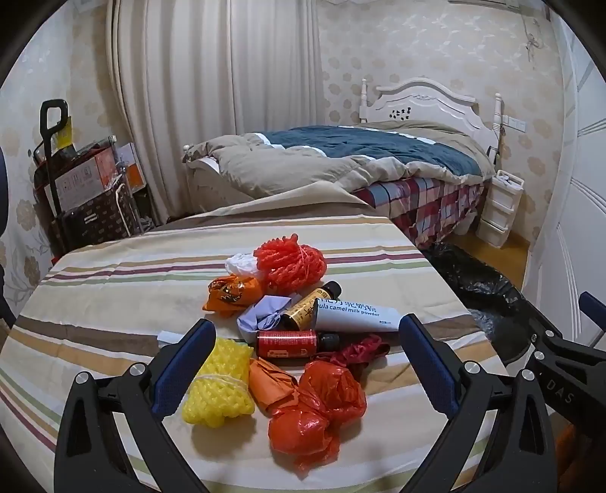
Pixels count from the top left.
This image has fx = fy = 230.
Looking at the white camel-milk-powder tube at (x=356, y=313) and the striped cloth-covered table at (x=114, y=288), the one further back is the striped cloth-covered table.
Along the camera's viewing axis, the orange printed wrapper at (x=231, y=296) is 8.4 in out.
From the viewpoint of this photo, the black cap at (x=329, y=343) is 7.3 in away.
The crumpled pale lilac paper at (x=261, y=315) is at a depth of 8.3 in.
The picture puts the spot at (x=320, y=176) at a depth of 19.8 in.
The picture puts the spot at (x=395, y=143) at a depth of 45.7 in.
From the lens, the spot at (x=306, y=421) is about 4.6 in away.
